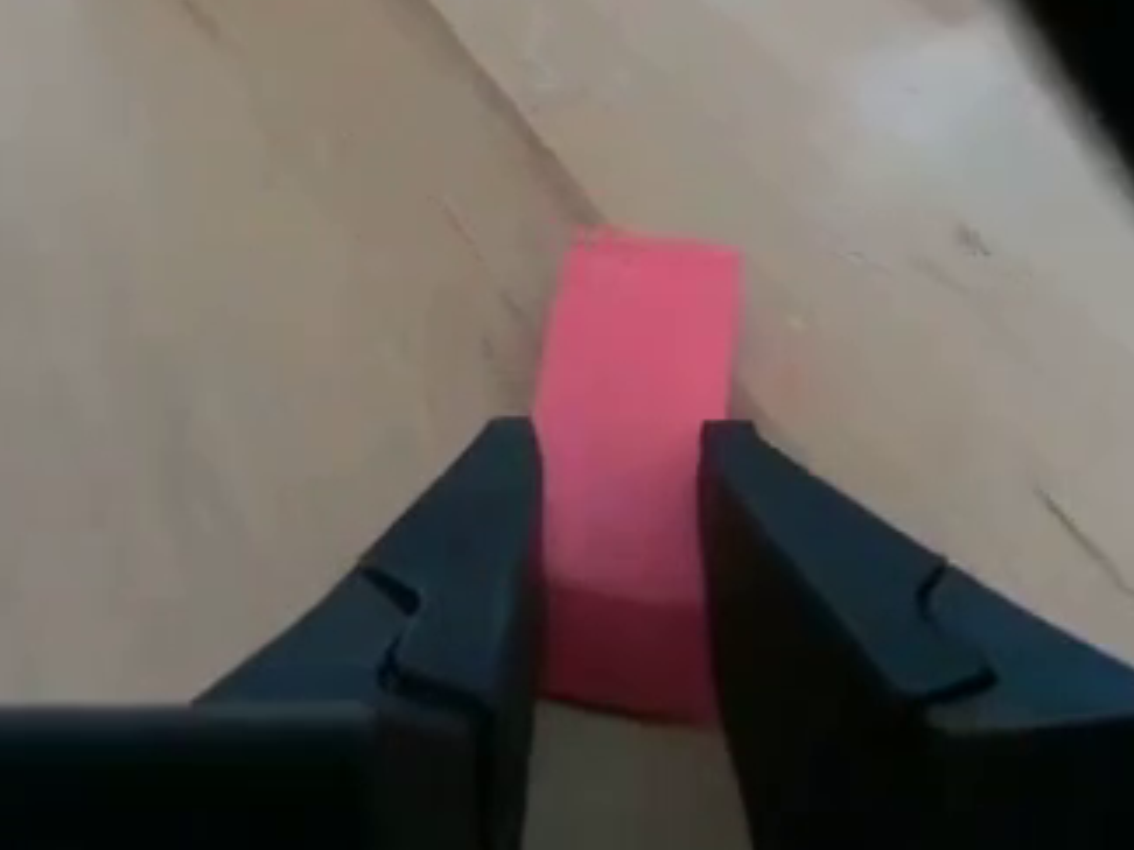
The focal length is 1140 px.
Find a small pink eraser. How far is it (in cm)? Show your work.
Location: (635, 449)
Edge pixels: (615, 710), (644, 235)
Span in the image = √((644 − 615)² + (710 − 235)²) = 476 px
Actual span ≈ 4.8 cm
Distance = focal length × actual span ÷ span in the image = 1140 × 4.8 ÷ 476 = 11.5 cm
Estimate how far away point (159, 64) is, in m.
0.152
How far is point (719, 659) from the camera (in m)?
0.096
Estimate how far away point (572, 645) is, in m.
0.098
